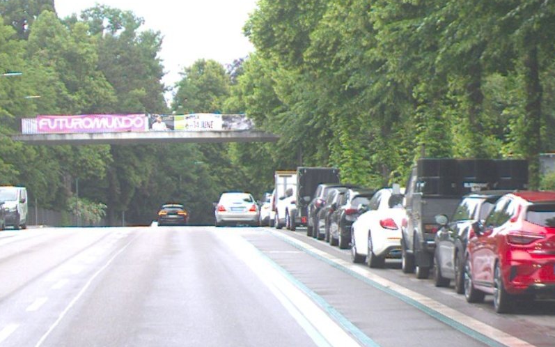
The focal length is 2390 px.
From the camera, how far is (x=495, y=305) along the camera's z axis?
28664 millimetres

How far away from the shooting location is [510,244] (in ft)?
94.1

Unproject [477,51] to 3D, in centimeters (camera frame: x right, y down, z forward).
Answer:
(471, -287, 5640)

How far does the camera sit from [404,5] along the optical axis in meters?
58.3

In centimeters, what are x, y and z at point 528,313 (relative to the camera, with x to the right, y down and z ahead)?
(286, 158, 2712)

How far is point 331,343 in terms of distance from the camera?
73.4 ft

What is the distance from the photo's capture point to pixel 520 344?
2212 centimetres

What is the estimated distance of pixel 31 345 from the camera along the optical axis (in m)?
22.1

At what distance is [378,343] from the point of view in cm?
2219

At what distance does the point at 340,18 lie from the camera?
262ft

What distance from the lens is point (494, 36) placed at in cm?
5524
